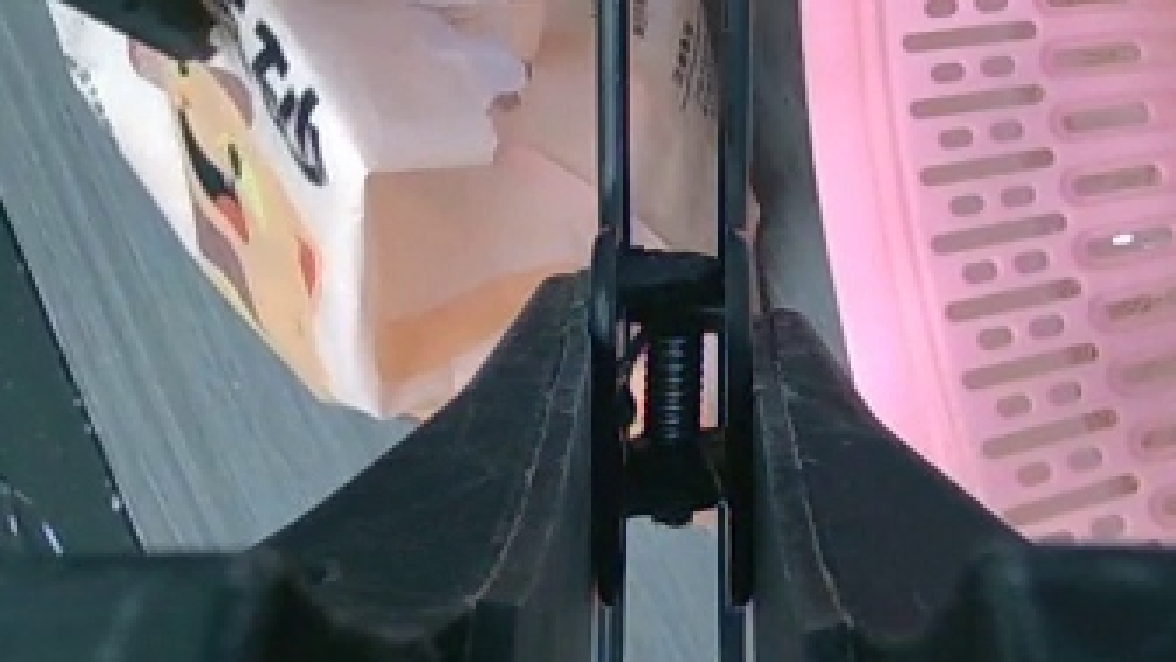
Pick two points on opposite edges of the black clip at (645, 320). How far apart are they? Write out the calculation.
Actual size: about 1.6 cm
Opposite edges: (589, 320), (750, 320)
Size in the image = 750 - 589 = 161 px
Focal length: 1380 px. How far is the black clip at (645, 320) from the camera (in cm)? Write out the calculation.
Distance = focal length * actual size / size in the image = 1380 * 1.6 / 161 = 13.7 cm
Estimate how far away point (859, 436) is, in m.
0.10
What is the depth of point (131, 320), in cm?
45.1
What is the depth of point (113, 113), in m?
0.34
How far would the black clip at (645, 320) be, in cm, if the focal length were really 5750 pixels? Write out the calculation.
Distance = focal length * actual size / size in the image = 5750 * 1.6 / 161 = 57.1 cm
